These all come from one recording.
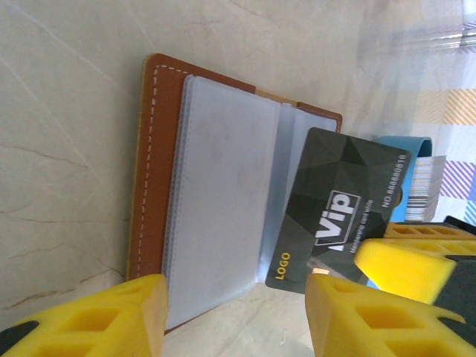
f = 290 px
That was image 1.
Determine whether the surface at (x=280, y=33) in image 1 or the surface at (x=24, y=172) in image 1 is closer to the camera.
the surface at (x=24, y=172) in image 1

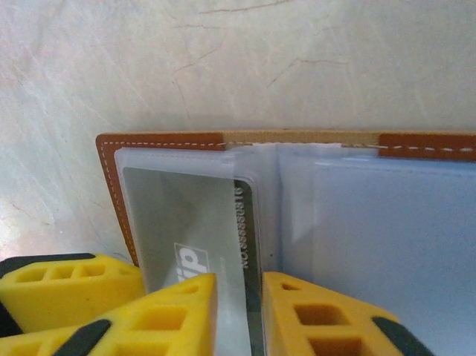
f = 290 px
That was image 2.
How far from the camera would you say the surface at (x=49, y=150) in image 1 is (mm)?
Close to 80 mm.

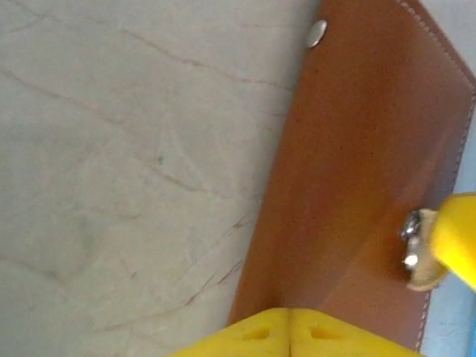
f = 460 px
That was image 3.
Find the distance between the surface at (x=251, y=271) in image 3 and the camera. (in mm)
Maybe 97 mm.

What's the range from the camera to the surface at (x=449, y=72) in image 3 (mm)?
131 mm or so.

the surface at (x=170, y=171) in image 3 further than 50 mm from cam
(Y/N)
Y

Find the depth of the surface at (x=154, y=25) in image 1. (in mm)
Maybe 96 mm.

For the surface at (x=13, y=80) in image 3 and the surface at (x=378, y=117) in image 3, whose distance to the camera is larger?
The surface at (x=378, y=117) in image 3 lies farther out.

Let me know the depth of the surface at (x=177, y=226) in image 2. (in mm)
It's 98 mm away.

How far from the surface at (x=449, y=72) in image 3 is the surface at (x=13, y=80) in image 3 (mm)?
115 mm or so.

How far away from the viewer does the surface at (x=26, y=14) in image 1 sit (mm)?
71 mm or so.

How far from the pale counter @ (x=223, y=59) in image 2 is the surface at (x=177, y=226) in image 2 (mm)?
It comes to 55 mm.

